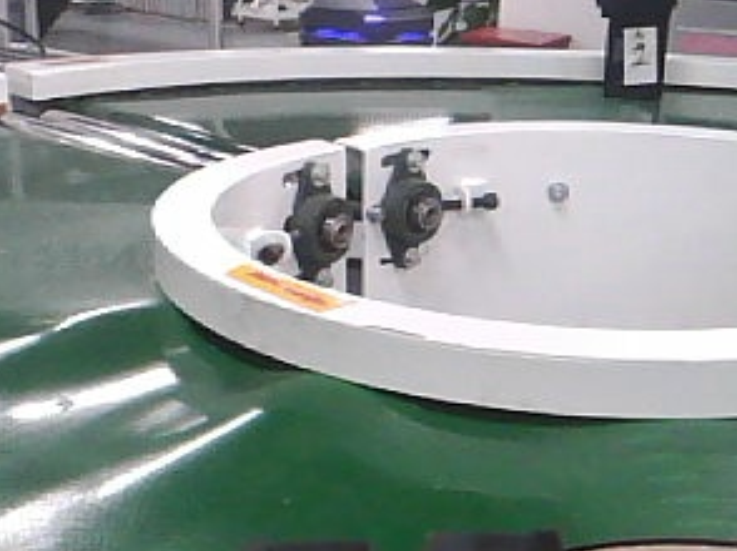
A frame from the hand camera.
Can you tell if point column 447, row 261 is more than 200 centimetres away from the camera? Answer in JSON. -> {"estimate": false}
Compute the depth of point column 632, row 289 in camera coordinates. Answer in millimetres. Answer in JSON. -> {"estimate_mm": 1131}
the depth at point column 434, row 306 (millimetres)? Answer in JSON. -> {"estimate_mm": 1108}
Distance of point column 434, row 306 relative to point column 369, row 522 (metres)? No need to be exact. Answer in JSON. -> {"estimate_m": 0.62}
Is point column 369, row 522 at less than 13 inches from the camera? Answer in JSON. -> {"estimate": false}
